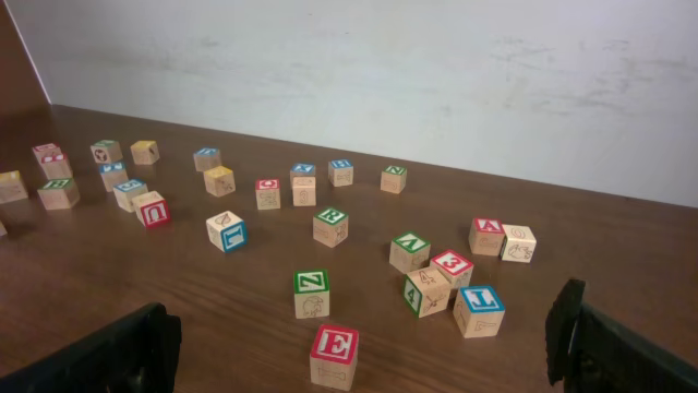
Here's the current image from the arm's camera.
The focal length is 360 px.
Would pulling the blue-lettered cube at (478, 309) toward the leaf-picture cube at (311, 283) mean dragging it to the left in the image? Yes.
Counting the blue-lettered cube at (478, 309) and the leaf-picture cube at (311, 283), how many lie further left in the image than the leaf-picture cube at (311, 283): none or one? None.
